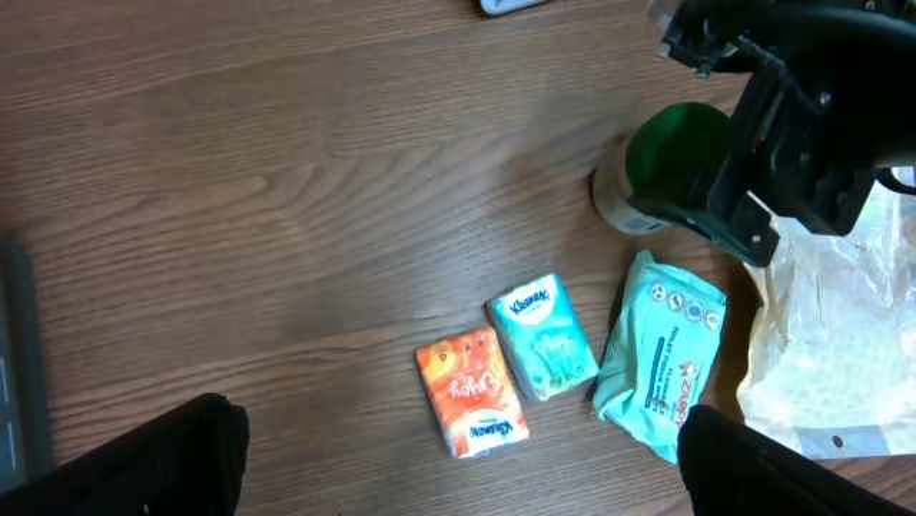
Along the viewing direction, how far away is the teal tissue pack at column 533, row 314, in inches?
11.9 in.
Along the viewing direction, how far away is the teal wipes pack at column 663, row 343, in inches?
12.4 in.
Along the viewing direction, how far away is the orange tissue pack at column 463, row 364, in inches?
11.5 in.
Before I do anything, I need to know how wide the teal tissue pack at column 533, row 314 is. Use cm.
5.0 cm.
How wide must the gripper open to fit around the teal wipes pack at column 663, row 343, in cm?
7.0 cm.
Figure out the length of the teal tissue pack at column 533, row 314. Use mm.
72 mm.
